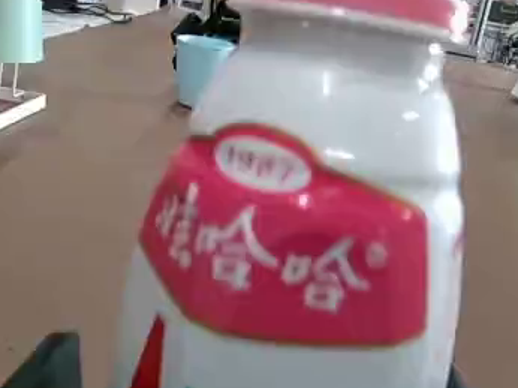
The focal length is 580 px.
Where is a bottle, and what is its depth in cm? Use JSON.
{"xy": [304, 283], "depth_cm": 7.6}
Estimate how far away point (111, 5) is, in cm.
164.4
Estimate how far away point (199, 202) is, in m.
0.08
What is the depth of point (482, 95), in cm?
123.3
